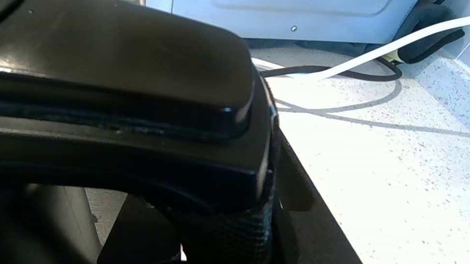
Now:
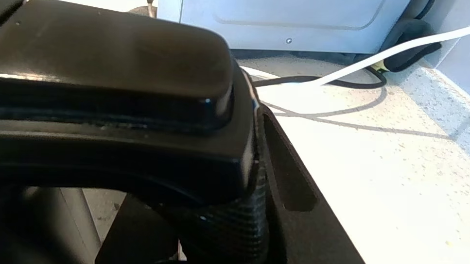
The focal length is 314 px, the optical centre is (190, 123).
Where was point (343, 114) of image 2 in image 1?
[355, 110]
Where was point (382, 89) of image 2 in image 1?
[396, 82]
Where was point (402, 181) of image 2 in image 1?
[425, 186]
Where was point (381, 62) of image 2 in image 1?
[395, 52]
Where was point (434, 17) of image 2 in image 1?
[456, 2]
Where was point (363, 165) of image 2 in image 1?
[380, 167]
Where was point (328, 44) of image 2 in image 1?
[337, 33]
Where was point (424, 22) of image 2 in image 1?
[444, 7]
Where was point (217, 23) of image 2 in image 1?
[213, 7]
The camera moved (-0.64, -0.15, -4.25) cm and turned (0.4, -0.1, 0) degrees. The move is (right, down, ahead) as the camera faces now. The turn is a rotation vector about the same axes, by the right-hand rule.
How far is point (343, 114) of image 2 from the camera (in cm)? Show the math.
In image 1: (355, 110)
Lens distortion: small
With the camera's turn undone = (355, 110) rotated by (-0.4, 0.1, 0) degrees = (356, 112)
Parallax in x = 356 - 343 = 13 px
Pixels from centre = 356 - 190 = 166 px
Depth = (focal length * move right - pixels from centre * move ahead) / parallax = (314 * (-0.64) - 166 * (-4.25)) / 13 = (-200.96 - (-705.5)) / 13 = 504.54 / 13 = 38.8 cm
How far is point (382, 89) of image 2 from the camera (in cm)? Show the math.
In image 1: (396, 82)
Lens distortion: small
With the camera's turn undone = (396, 82) rotated by (-0.4, 0.1, 0) degrees = (397, 84)
Parallax in x = 397 - 382 = 15 px
Pixels from centre = 397 - 190 = 207 px
Depth = (focal length * move right - pixels from centre * move ahead) / parallax = (314 * (-0.64) - 207 * (-4.25)) / 15 = (-200.96 - (-879.75)) / 15 = 678.79 / 15 = 45.3 cm
